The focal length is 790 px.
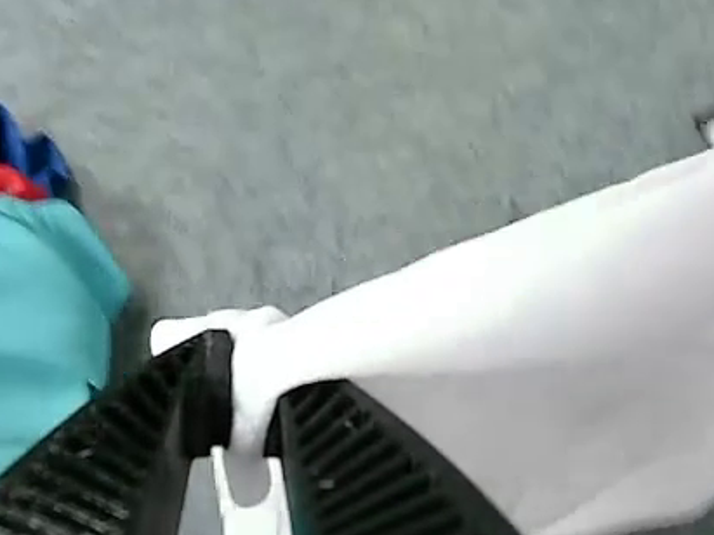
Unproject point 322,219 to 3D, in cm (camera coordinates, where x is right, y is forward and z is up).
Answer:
(-1.9, 43.3, 2.6)

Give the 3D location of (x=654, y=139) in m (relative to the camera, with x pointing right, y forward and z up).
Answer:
(0.154, 0.432, 0.067)

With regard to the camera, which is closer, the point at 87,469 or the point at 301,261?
the point at 87,469

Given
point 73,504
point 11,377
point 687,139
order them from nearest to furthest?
point 73,504 → point 11,377 → point 687,139

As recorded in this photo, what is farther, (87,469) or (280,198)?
(280,198)

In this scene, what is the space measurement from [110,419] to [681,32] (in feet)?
1.453

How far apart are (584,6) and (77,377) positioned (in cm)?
35.3

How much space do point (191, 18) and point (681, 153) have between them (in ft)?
1.007

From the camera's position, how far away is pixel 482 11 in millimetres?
484

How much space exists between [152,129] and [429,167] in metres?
0.172

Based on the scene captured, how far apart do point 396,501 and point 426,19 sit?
0.432 metres

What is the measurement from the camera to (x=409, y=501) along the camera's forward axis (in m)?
0.094

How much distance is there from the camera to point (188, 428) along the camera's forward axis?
0.378 feet

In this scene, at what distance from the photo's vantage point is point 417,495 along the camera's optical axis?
9.6 cm

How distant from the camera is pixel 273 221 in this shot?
436mm

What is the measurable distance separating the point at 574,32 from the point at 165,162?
0.250 metres

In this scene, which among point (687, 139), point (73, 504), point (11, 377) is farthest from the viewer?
point (687, 139)

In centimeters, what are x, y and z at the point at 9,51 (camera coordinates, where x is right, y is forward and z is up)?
(-23.9, 51.8, 14.9)

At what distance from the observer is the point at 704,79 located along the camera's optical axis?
44.6cm

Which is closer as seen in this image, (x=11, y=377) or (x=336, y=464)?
(x=336, y=464)

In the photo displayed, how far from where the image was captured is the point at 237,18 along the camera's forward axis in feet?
1.661

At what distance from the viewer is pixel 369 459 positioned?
0.332 feet

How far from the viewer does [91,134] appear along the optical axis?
0.479 meters
